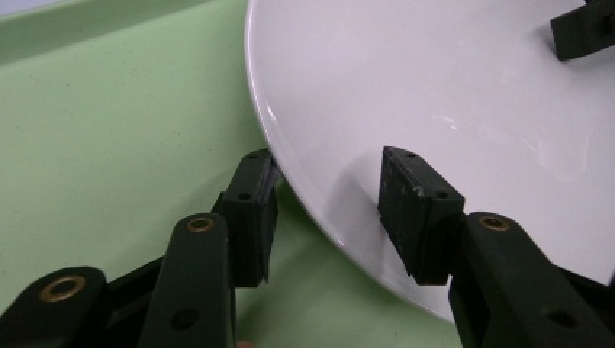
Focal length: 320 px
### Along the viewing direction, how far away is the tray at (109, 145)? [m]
Its depth is about 0.11 m.

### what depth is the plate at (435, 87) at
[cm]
About 14 cm.

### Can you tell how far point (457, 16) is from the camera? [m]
Its depth is about 0.17 m.

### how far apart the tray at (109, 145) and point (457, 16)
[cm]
Roughly 18 cm in a straight line.

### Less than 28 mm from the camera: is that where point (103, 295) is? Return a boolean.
false

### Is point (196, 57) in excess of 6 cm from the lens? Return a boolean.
true

